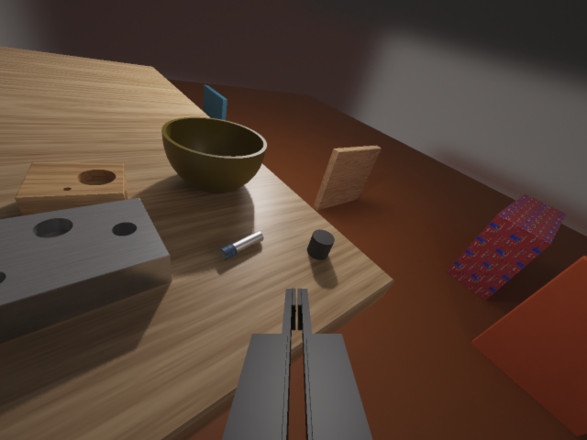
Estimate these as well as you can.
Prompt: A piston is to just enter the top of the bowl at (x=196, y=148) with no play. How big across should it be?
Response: around 10cm

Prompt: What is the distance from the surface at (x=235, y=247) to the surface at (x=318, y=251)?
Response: around 8cm

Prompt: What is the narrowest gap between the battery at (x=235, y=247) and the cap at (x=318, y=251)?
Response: around 5cm

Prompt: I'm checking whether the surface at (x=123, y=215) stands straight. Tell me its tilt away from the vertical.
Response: around 90 deg

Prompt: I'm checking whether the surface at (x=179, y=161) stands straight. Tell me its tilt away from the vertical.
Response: around 9 deg

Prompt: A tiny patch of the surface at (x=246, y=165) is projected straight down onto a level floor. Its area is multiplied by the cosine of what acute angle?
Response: around 86 deg

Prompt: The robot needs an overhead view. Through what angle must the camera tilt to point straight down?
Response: around 54 deg

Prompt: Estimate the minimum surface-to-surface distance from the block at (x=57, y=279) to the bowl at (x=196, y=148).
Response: around 5cm

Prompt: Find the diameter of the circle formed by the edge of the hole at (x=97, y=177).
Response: around 3cm

